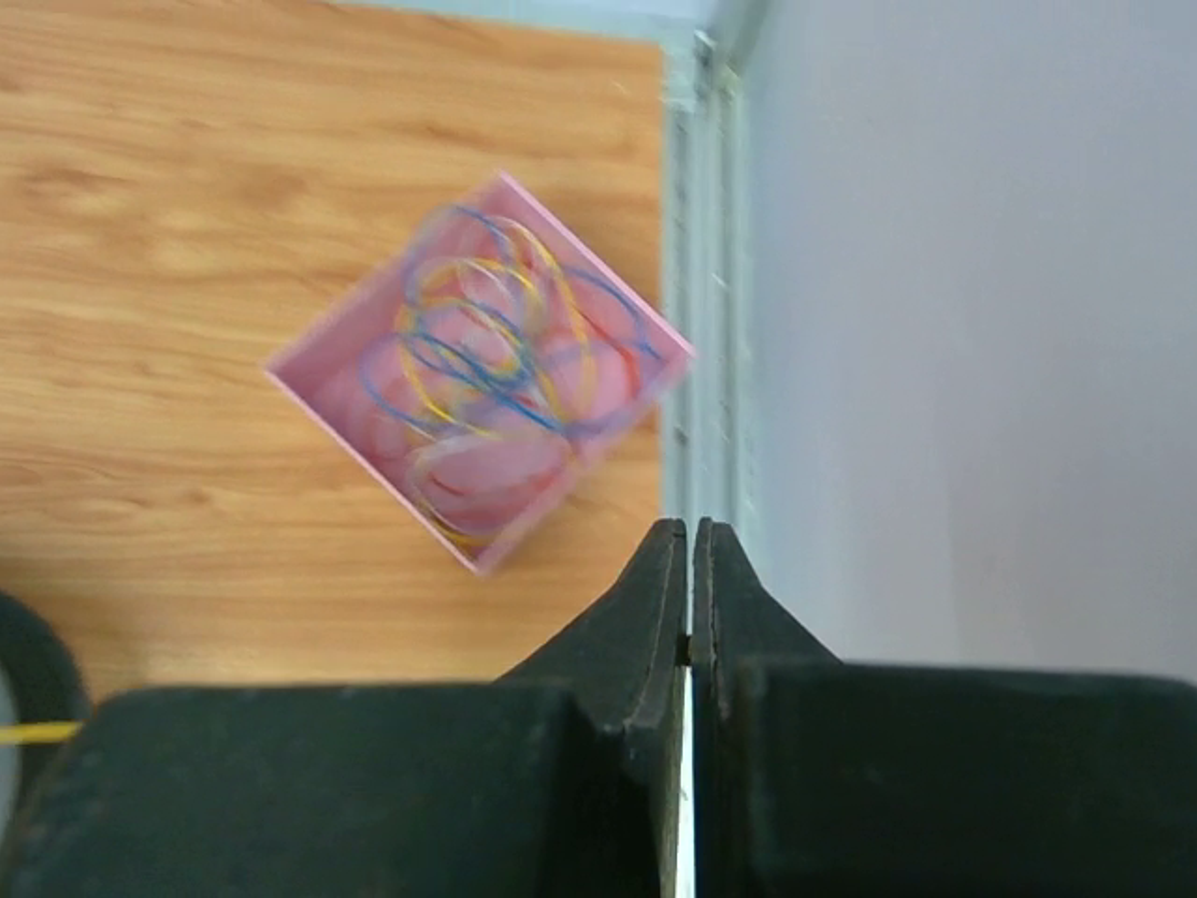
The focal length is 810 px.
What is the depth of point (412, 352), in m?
0.475
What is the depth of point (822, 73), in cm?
45.0
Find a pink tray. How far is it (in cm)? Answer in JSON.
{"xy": [341, 356], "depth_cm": 45.0}
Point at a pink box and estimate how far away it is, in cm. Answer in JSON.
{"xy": [455, 481], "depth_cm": 47.4}
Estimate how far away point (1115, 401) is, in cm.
22.3
